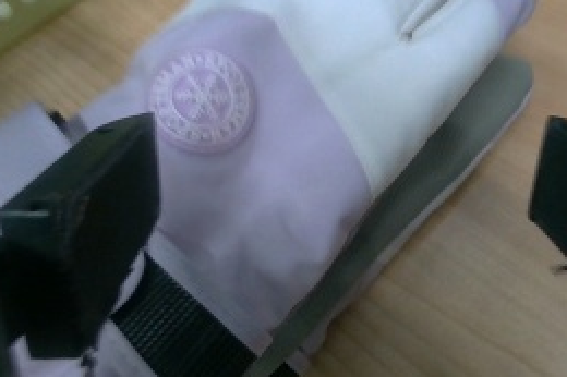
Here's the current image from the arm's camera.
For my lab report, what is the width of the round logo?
1.0 inches or so.
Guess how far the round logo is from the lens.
Estimated at 5.0 inches.
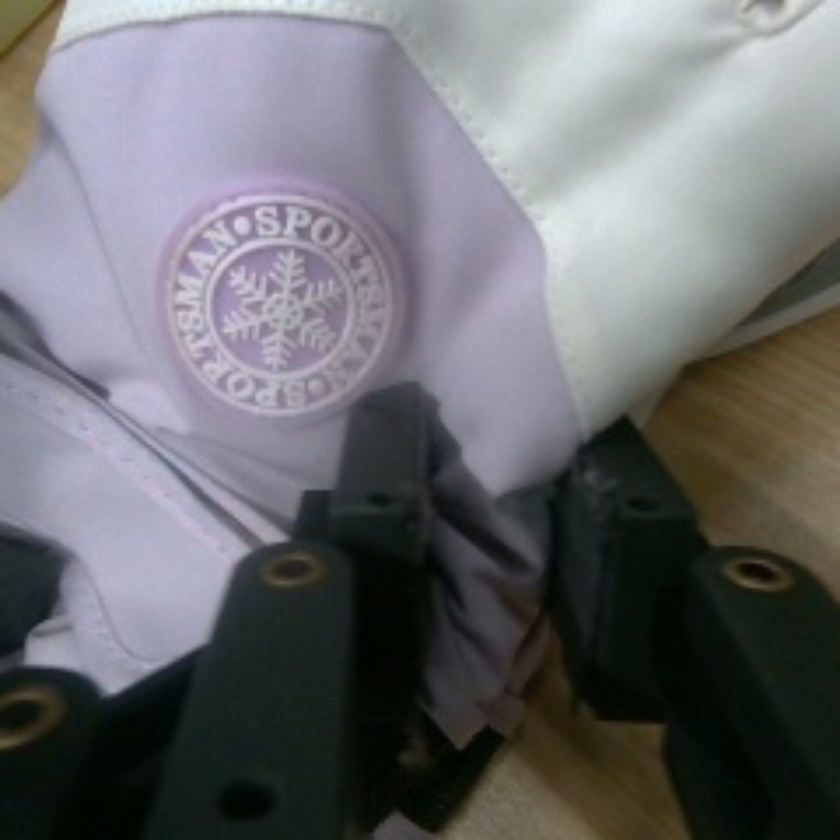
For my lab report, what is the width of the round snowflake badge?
1.1 inches or so.
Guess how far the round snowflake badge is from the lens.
Estimated at 3.5 inches.
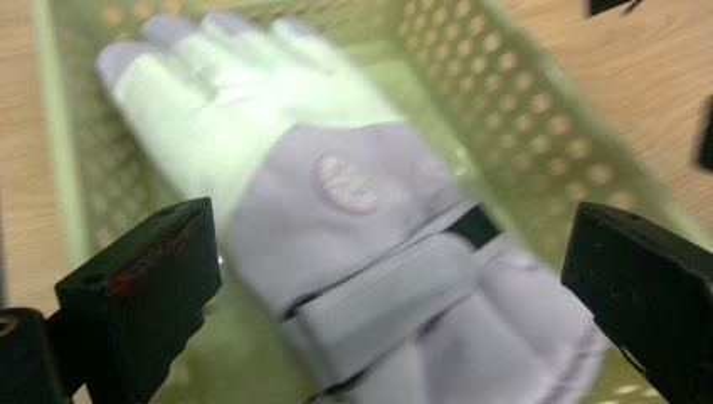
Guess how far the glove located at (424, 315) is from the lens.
Estimated at 5.2 inches.
